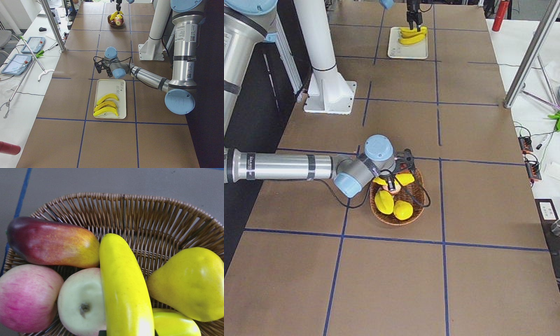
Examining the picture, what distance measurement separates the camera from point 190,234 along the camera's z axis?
8.87 inches

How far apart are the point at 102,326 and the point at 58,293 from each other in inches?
2.63

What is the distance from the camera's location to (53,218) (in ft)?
0.805

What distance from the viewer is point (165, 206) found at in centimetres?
21.6

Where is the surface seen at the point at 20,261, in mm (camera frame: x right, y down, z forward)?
(-125, 13, 220)

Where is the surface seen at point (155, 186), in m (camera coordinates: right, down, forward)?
(0.078, -0.118, 0.294)

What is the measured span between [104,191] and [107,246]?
189 mm

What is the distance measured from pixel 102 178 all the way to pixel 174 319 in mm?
276

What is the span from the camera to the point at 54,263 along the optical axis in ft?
0.601

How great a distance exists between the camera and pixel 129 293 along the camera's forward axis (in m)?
0.118

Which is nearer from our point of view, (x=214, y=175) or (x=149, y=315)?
(x=149, y=315)

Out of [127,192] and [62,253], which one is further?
[127,192]

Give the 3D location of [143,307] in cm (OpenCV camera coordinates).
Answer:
(2.2, 4.0, 11.3)

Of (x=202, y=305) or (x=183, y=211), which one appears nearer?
(x=202, y=305)

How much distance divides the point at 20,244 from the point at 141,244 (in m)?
0.162

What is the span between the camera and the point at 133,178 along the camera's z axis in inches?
12.02

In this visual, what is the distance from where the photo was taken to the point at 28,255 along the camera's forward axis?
17.6 cm

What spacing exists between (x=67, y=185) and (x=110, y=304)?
29.1 cm

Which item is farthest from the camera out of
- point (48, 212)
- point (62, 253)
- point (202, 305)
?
point (48, 212)

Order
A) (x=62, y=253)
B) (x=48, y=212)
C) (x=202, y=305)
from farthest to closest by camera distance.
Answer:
(x=48, y=212)
(x=62, y=253)
(x=202, y=305)

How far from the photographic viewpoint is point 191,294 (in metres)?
0.150

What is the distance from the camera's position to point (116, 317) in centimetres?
11.1

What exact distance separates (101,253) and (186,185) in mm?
217
